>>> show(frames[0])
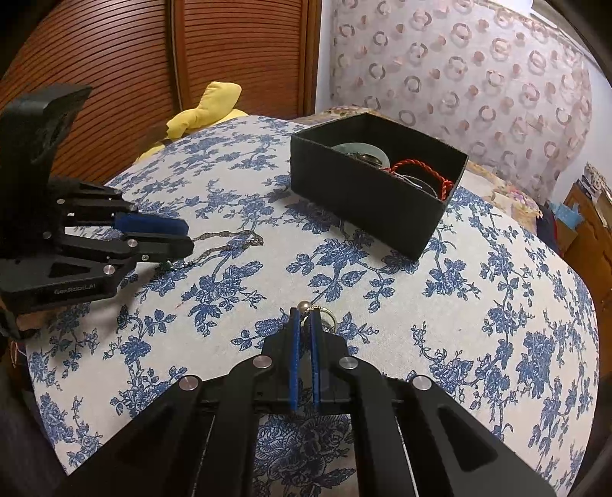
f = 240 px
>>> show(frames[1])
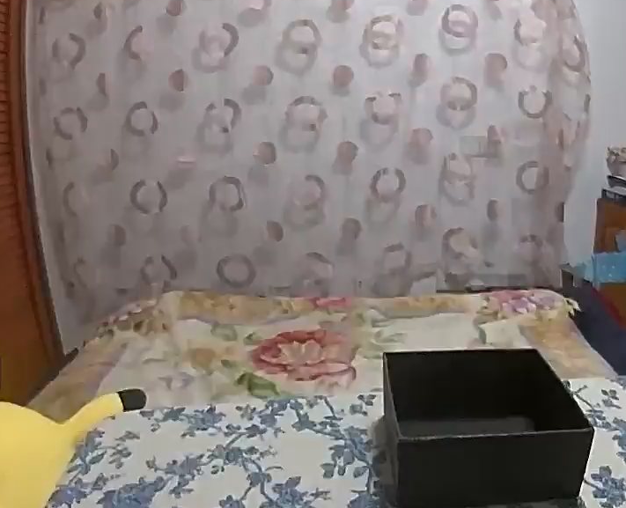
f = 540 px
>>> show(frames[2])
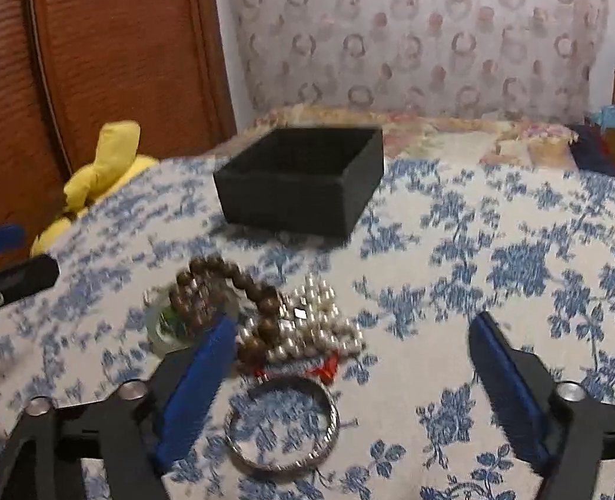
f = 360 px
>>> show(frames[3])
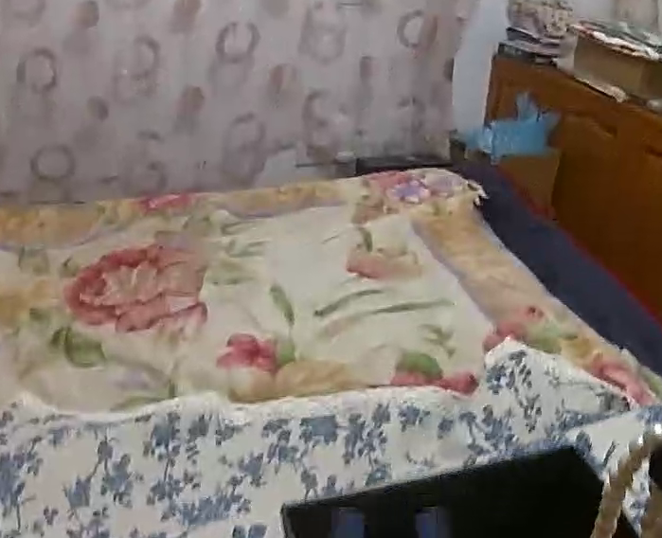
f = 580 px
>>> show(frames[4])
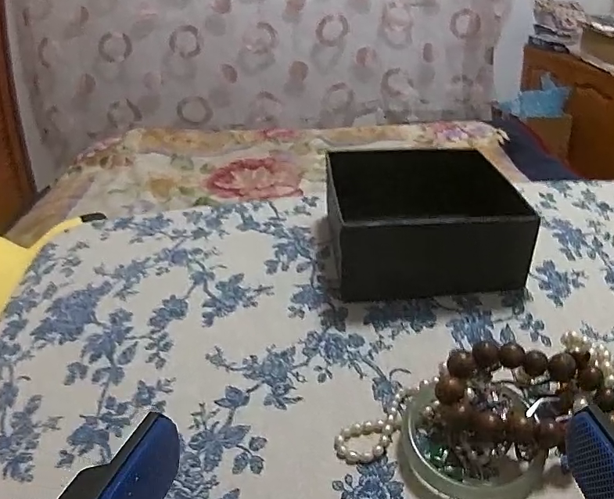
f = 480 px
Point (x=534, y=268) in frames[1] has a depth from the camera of 2265 mm.
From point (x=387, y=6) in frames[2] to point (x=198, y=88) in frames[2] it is 1217 mm.
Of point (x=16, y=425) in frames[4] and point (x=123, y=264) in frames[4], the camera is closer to point (x=16, y=425) in frames[4].
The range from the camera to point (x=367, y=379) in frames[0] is 69 mm.
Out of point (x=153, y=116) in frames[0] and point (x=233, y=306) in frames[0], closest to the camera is point (x=233, y=306) in frames[0].
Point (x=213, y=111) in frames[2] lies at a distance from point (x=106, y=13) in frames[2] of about 664 mm.
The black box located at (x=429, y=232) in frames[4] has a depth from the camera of 276 mm.
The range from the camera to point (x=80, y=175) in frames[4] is 1221 mm.
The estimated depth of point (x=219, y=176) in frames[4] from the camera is 1247 mm.
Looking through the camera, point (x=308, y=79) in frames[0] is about 1060 mm away.
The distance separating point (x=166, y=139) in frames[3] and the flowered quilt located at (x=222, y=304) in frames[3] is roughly 1143 mm.
